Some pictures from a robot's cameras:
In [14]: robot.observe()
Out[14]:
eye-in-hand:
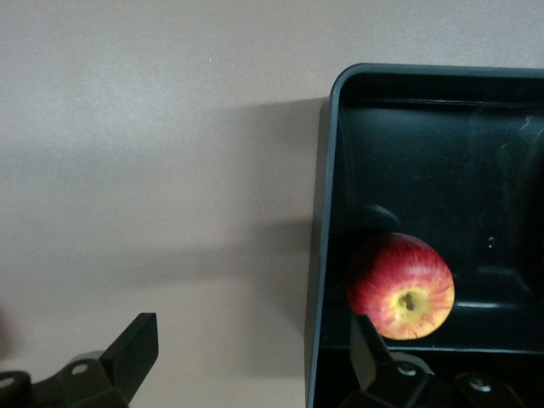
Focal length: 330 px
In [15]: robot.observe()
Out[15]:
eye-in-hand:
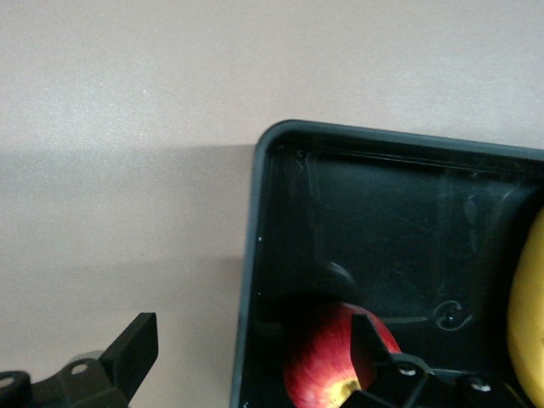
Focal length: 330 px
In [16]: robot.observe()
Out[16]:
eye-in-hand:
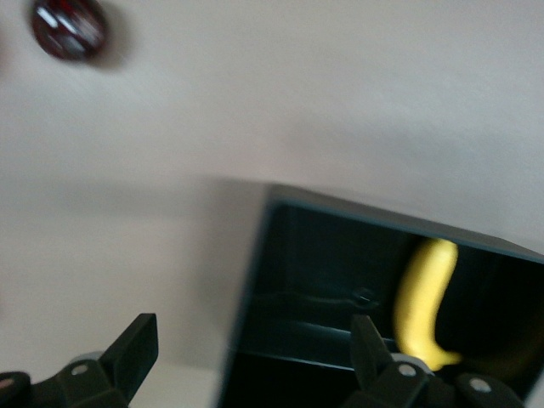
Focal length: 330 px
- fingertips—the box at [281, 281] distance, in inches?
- Distance from the claw tips to the box at [281, 281] is estimated at 9.1 inches.
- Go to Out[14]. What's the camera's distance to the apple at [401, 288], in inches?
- The apple at [401, 288] has a depth from the camera of 8.5 inches.
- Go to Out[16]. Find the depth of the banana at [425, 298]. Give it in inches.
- Measured from the camera, the banana at [425, 298] is 14.4 inches away.
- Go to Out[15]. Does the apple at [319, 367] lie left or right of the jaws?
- To grasp the apple at [319, 367], the jaws have to slide right.
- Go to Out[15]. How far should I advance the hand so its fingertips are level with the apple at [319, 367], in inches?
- The forward distance from the fingertips along the tool axis to the apple at [319, 367] is 0.5 inches.
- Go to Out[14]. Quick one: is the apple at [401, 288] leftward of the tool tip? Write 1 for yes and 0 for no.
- 0
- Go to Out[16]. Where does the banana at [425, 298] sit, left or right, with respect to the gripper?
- Measured against the claw, the banana at [425, 298] lies right.
